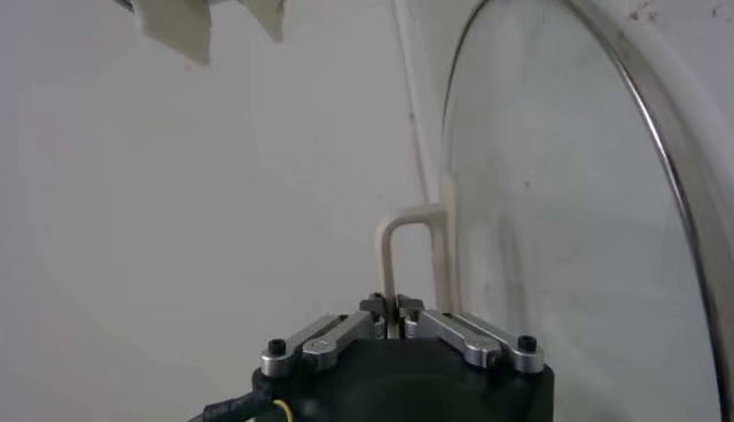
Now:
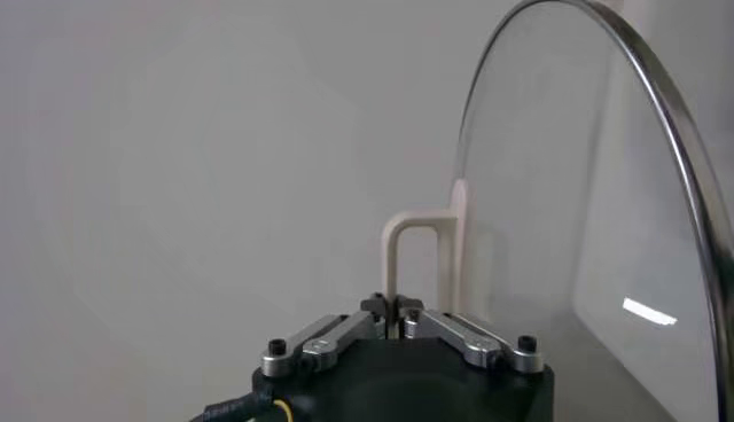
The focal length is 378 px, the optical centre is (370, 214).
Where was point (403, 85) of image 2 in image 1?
[230, 150]
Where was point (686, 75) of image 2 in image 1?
[427, 91]
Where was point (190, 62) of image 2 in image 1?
[26, 170]
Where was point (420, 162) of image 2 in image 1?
[265, 216]
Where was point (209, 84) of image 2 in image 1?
[48, 187]
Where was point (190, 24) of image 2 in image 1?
[20, 137]
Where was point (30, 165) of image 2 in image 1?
out of view
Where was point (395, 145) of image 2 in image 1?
[237, 205]
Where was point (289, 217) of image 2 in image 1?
[153, 295]
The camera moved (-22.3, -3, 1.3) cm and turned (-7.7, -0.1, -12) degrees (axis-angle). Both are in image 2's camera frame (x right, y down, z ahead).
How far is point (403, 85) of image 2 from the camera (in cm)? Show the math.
Same point in image 1: (230, 150)
Lens distortion: small
Corrected for the turn = (230, 150) rotated by (7.7, 0.1, 12) degrees = (248, 67)
Parallax in x = 248 − 403 = -155 px
Pixels from centre = 248 − 370 = -122 px
Depth = (focal length × move right − pixels from centre × move ahead) ÷ parallax = (378 × (-22.3) − (-122) × 1.3) ÷ (-155) = (-8429.4 − (-158.6)) ÷ (-155) = -8270.8 ÷ (-155) = 53.4 cm
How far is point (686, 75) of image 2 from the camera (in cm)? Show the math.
Same point in image 1: (427, 91)
Lens distortion: small
Corrected for the turn = (427, 91) rotated by (7.7, 0.1, 12) degrees = (462, 48)
Parallax in x = 462 − 686 = -224 px
Pixels from centre = 462 − 370 = 92 px
Depth = (focal length × move right − pixels from centre × move ahead) ÷ parallax = (378 × (-22.3) − 92 × 1.3) ÷ (-224) = (-8429.4 − 119.6) ÷ (-224) = -8549 ÷ (-224) = 38.2 cm
